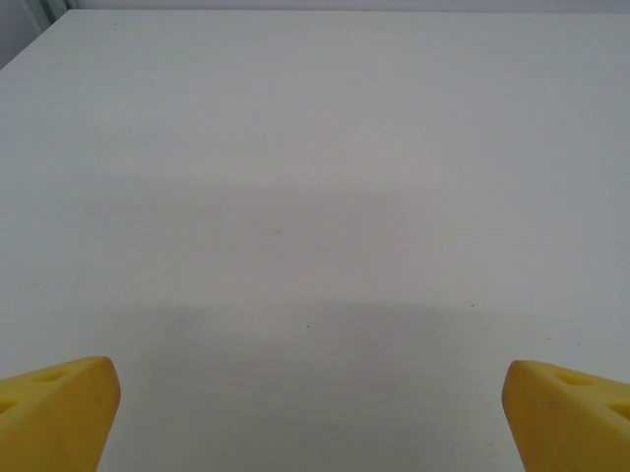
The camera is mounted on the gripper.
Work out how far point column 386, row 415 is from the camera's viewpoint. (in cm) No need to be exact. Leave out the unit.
15
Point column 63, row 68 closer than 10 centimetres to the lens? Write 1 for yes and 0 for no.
0
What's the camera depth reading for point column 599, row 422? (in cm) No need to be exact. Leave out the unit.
6
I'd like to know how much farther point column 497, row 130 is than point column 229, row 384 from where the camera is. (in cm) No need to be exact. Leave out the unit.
10
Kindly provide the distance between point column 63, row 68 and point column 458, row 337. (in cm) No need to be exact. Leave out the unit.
34
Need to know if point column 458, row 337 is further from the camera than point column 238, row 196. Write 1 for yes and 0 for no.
0
